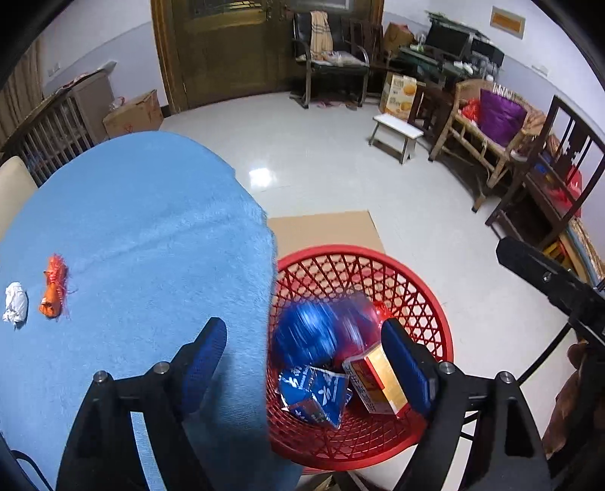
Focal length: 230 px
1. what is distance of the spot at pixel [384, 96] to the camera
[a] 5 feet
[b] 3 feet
[a]
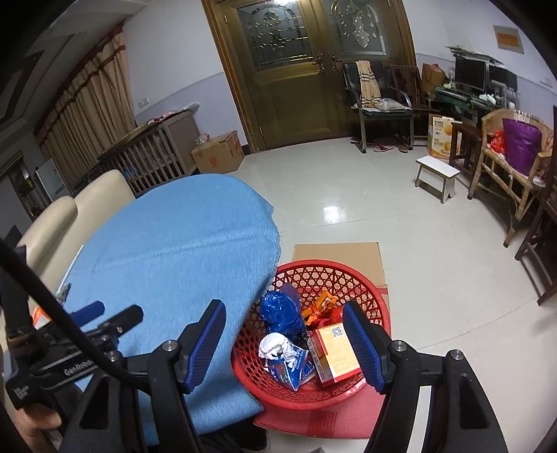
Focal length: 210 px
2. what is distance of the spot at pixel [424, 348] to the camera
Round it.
2 feet.
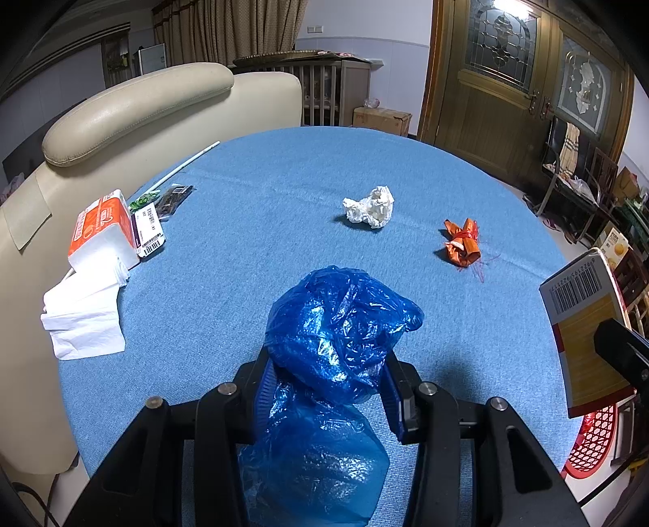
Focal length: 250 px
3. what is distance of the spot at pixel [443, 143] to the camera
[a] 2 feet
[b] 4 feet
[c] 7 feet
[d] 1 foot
[c]
